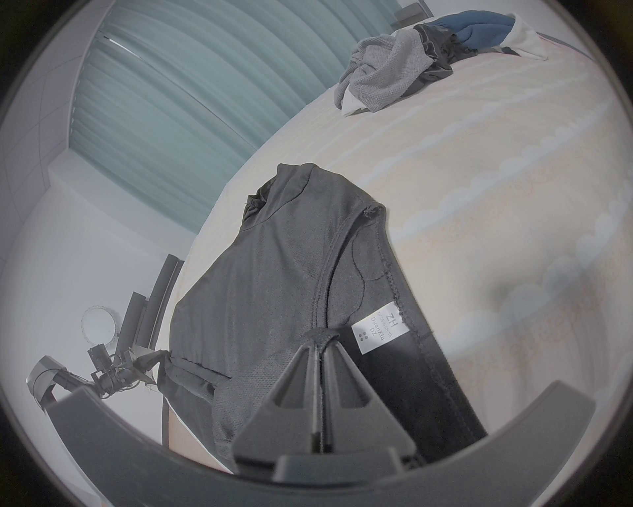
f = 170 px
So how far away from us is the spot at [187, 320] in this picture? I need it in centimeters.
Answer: about 31.3cm
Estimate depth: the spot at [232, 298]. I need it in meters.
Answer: about 0.218m
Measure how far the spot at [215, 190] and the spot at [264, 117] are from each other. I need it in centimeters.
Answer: about 95.9cm
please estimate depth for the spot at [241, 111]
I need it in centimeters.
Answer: about 106.5cm
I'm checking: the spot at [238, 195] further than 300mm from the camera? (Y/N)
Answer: Y
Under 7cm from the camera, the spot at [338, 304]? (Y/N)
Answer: N
